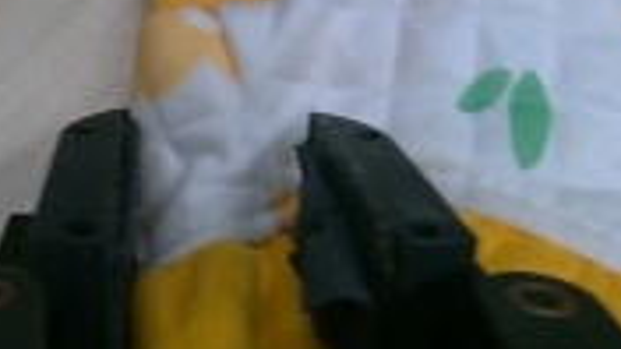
Checking: how far is the spot at pixel column 506, row 220 from my camera right now?
(1) 6 centimeters
(2) 10 centimeters
2
Depth to the garment @ column 541, row 15, please.
(1) 5 centimeters
(2) 11 centimeters
2
Tell me the distance between the camera and the spot at pixel column 199, row 245.
(1) 32 centimeters
(2) 5 centimeters
(3) 17 centimeters
(4) 9 centimeters
4
In three-dimensional space, how far apart are the garment @ column 541, row 15 and the spot at pixel column 199, row 245?
(1) 4 centimeters
(2) 6 centimeters
2
Distance of the spot at pixel column 481, row 333 relative to the spot at pixel column 146, row 230?
(1) 8 centimeters
(2) 4 centimeters
(3) 2 centimeters
2
Please tell me the depth of the spot at pixel column 146, row 230 as seen from the camera.
(1) 19 centimeters
(2) 9 centimeters
2
